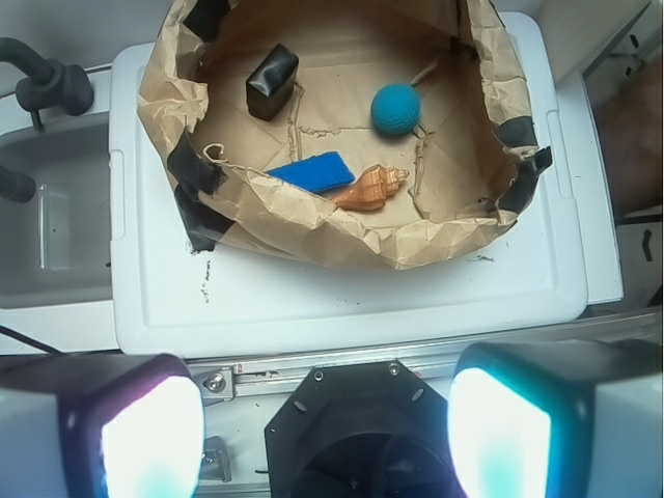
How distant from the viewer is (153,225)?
0.305 m

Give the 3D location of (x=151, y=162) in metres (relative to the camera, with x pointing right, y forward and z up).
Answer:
(-0.150, 0.309, 0.084)

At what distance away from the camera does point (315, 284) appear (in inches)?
11.78

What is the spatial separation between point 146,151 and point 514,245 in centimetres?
34.7

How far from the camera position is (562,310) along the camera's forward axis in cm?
29.8

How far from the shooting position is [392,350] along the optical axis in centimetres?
29.6

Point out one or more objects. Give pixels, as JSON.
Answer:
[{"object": "blue sponge", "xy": [307, 172]}, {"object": "paper-lined basket", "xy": [311, 223]}, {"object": "seashell", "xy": [370, 189]}]

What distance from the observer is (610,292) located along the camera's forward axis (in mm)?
304

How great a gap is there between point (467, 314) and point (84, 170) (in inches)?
15.27

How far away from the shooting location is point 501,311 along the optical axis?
0.975 feet

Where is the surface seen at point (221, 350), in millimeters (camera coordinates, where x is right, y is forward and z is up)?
(-81, 295, -83)

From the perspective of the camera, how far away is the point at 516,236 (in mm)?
305

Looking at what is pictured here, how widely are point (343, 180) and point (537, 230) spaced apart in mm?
189

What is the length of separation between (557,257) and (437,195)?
0.132 metres

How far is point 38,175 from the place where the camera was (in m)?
0.328
